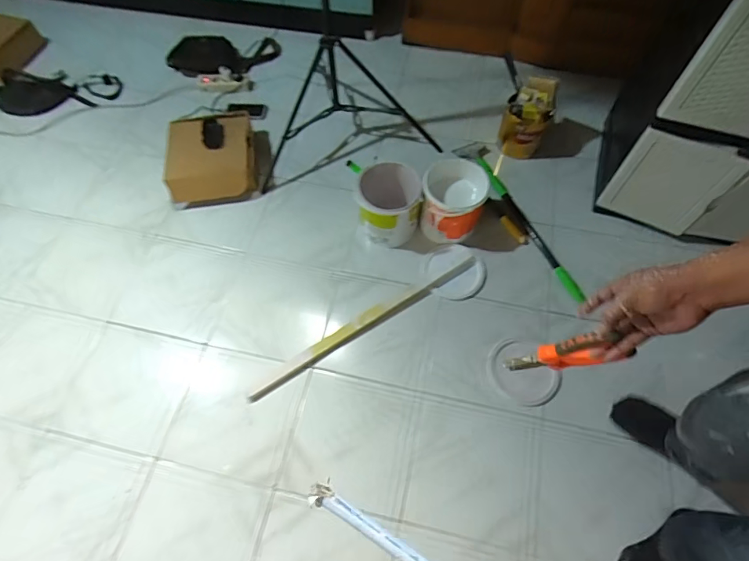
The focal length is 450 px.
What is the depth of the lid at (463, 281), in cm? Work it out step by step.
Opposite edges: (422, 272), (486, 272)
Real size: about 18.8 cm
Apparent size = 486 - 422 = 64 px
Depth = focal length * real size / apparent size = 450 * 18.8 / 64 = 132.2 cm
